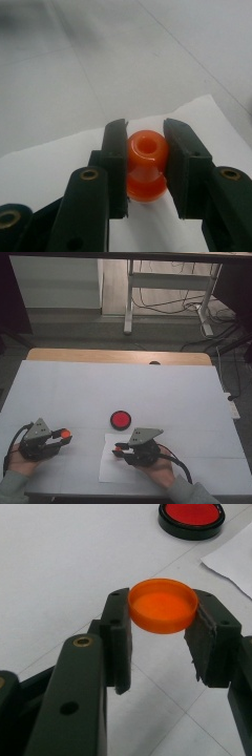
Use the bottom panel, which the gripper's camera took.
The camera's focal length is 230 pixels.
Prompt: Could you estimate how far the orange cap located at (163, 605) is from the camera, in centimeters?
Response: ~9.8 centimeters

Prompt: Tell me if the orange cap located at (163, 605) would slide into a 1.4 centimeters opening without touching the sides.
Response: no

